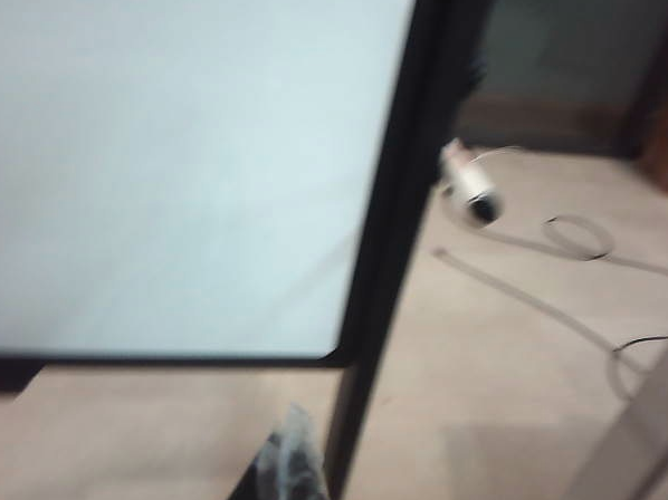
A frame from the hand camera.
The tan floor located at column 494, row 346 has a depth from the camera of 140.0 cm.
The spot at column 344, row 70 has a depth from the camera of 27.0 cm.
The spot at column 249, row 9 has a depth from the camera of 24.8 cm.
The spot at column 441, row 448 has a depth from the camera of 111.2 cm.
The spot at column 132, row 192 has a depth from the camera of 29.6 cm.
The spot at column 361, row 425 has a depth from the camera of 42.7 cm.
